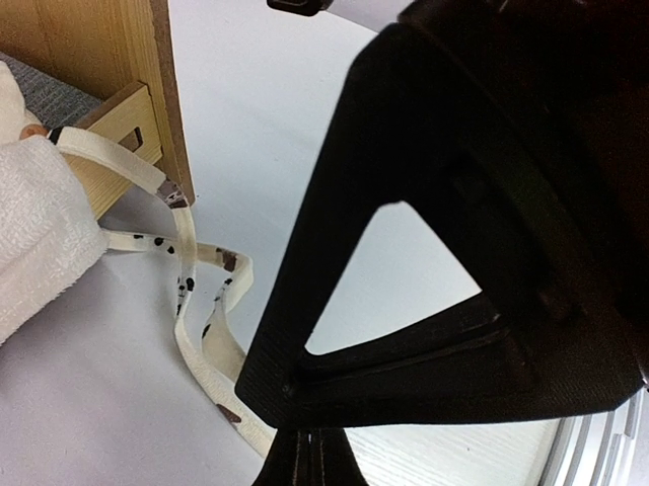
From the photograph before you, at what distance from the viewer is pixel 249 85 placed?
0.311 m

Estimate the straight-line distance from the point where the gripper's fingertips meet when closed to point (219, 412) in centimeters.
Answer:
9.7

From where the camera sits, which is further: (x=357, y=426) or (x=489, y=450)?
(x=489, y=450)

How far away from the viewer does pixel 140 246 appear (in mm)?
203

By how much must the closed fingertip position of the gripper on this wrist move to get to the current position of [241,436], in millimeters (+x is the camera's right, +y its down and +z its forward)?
(-38, 53, 66)

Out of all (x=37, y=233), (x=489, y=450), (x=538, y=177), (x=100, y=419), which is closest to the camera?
(x=538, y=177)

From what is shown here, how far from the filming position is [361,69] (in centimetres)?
3.5

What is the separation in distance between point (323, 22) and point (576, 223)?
49.1cm

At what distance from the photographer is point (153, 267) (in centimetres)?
20.0

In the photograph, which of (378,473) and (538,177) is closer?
(538,177)

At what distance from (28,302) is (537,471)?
29.5 centimetres

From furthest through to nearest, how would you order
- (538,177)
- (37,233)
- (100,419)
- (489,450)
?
(489,450) → (100,419) → (37,233) → (538,177)

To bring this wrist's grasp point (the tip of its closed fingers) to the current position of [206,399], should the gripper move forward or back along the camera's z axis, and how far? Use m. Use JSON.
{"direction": "forward", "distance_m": 0.073}

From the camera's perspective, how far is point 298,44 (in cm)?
37.0

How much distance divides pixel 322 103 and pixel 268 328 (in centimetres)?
28.8

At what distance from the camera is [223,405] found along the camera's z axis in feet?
0.540

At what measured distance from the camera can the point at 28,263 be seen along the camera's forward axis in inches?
3.58

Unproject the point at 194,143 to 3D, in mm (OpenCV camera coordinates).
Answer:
(-98, -76, 260)

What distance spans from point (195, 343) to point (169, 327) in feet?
0.061

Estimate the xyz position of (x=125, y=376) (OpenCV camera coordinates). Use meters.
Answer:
(-0.107, 0.078, 0.163)

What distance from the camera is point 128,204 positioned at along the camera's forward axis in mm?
221

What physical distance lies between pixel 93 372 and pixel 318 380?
0.160 meters

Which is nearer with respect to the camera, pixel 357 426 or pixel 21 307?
pixel 357 426

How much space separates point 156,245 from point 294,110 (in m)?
0.173

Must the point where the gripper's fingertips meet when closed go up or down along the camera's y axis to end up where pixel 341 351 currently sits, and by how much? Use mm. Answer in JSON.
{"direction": "up", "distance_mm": 25}

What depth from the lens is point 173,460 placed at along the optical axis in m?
0.145

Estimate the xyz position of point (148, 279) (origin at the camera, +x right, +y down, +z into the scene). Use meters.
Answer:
(-0.103, 0.026, 0.196)
